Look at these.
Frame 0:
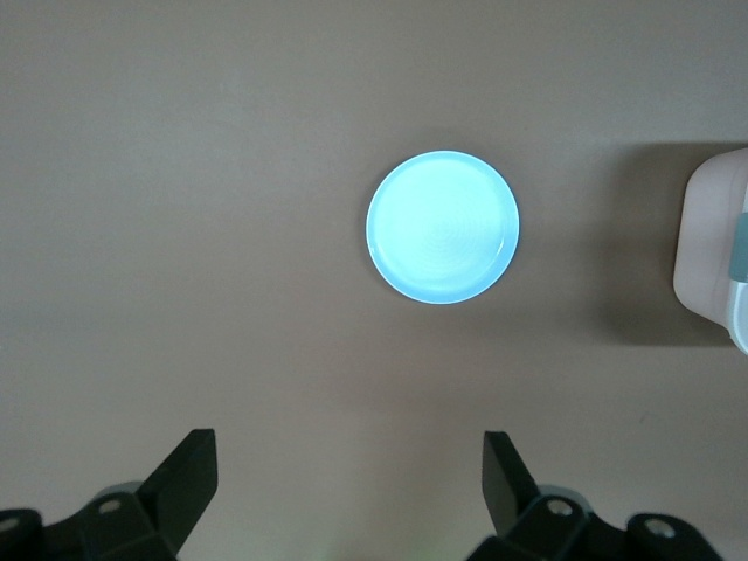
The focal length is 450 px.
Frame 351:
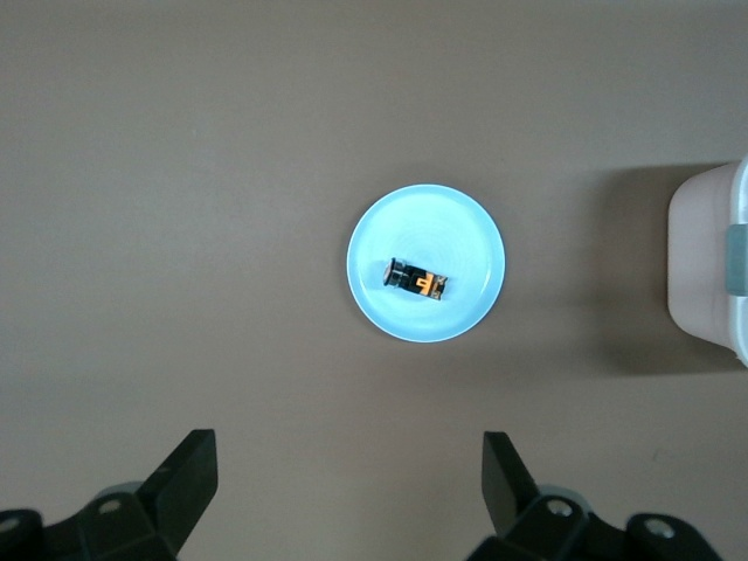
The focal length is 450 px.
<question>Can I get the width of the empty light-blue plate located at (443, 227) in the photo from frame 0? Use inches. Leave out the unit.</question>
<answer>7</answer>
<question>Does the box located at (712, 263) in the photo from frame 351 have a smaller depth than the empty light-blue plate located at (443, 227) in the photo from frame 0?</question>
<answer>yes</answer>
